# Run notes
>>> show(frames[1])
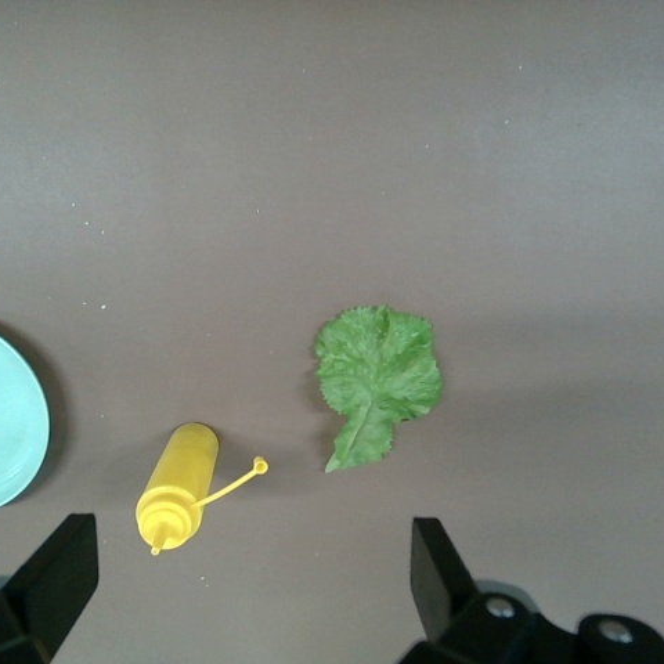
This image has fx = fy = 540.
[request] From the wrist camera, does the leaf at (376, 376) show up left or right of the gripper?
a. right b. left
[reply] a. right
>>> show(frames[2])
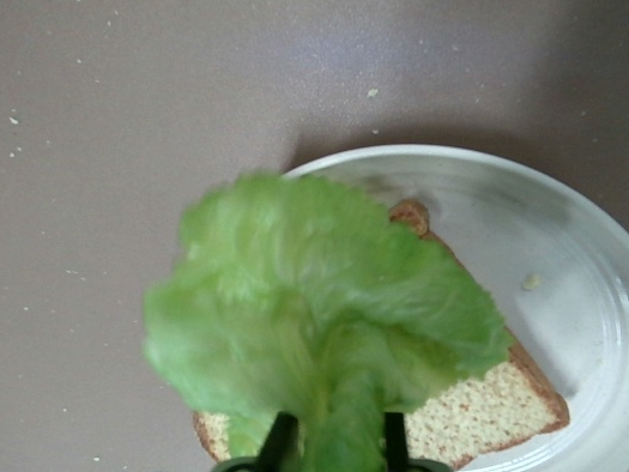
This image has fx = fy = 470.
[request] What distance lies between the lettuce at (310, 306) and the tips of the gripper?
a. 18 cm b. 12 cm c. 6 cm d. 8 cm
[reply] c. 6 cm
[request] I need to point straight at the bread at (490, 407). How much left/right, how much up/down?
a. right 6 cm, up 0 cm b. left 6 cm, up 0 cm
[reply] a. right 6 cm, up 0 cm
